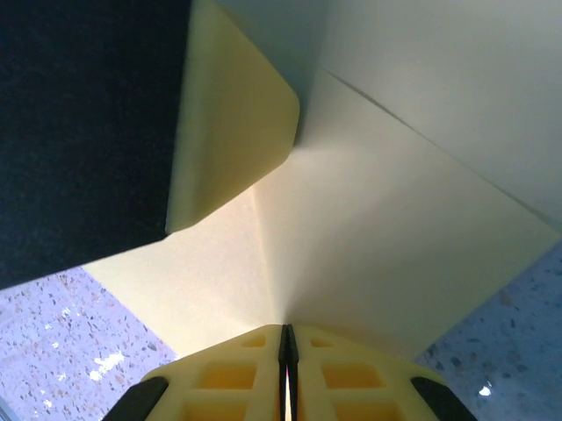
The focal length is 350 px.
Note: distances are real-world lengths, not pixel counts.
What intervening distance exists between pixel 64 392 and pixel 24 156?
18.1 centimetres

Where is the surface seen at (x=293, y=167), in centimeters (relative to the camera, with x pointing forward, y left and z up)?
(8.7, -0.3, 1.2)

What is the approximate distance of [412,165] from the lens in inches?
2.91

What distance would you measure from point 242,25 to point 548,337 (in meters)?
0.10

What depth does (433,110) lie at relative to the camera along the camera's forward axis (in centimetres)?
7.0

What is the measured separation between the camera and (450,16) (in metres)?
0.07

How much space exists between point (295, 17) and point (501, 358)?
0.09 m

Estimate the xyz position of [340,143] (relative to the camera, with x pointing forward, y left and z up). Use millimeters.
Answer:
(80, -13, 16)

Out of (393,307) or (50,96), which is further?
(393,307)

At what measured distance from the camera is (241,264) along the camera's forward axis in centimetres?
10.1

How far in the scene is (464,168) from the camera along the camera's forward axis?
69mm

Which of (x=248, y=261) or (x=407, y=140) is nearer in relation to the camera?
(x=407, y=140)

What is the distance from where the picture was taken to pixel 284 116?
0.07 m

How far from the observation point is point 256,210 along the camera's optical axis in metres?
0.10

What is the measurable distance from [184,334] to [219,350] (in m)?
0.05

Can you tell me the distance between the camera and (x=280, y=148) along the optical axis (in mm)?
76
